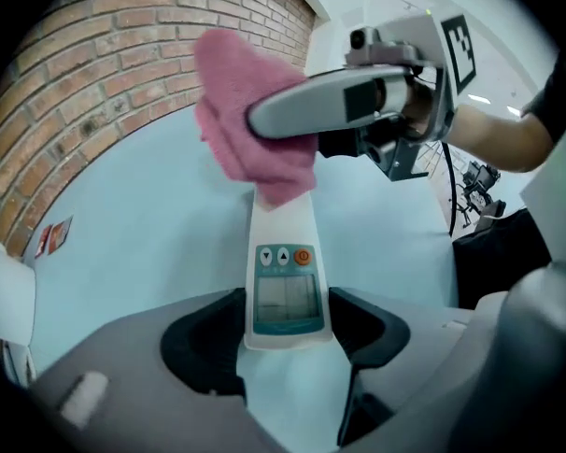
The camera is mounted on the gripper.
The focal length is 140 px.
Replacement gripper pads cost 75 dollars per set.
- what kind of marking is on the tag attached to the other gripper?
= black and white square fiducial pattern
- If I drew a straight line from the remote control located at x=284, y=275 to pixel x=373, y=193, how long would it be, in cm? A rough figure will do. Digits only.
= 18
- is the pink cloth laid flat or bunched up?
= bunched up
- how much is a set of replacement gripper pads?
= A set costs 75 dollars.
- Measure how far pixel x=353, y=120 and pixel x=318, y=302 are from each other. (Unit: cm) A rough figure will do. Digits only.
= 13
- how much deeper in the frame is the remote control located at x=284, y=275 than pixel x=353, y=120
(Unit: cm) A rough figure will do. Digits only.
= 4
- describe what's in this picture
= A wrist camera view shows a white handheld device with a screen and buttons between the near gripper's jaws, while another hand-held gripper holds a pink cloth above a pale blue table beside a brick wall.
